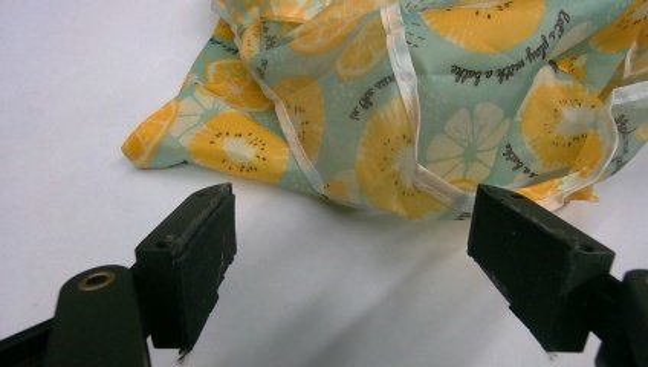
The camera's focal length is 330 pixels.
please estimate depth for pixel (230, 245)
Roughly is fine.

roughly 0.09 m

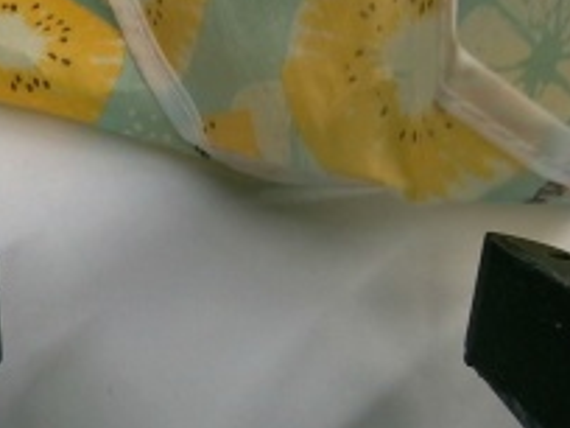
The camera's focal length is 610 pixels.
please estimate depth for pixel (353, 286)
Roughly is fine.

roughly 0.13 m

